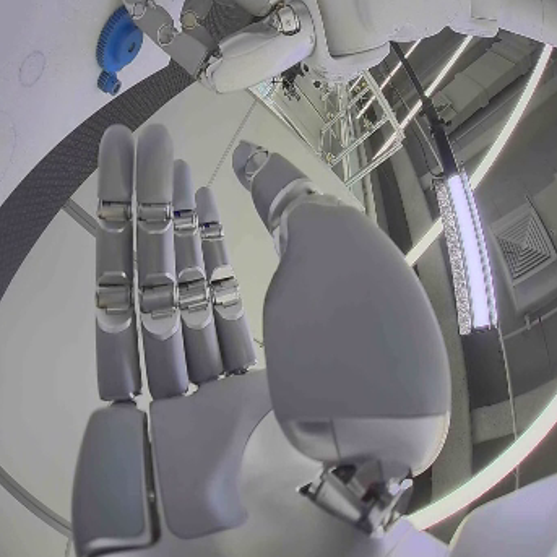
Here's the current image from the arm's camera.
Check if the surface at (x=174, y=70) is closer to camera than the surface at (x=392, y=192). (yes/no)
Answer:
Yes
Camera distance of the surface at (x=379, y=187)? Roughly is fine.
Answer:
About 2.3m
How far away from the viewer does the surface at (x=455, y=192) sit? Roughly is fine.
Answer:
About 0.5m
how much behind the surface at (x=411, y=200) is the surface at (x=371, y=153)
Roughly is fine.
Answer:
About 0.3m
